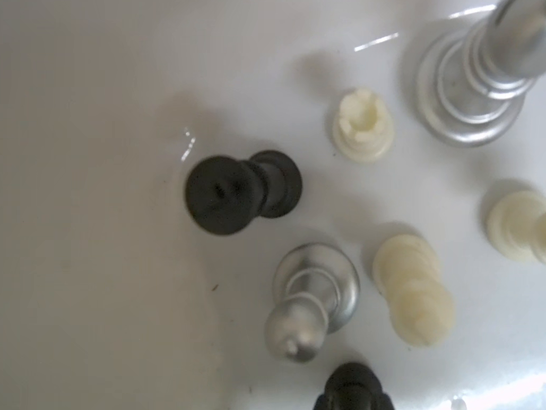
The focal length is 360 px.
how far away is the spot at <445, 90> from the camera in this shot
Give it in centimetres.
7.8 cm.
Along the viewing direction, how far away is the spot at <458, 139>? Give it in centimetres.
8.6 cm.
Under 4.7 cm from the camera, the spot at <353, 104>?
Nope.
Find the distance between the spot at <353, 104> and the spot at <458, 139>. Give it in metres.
0.032 m.
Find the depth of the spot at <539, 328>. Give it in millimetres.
90 mm.
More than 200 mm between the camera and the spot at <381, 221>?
Nope.
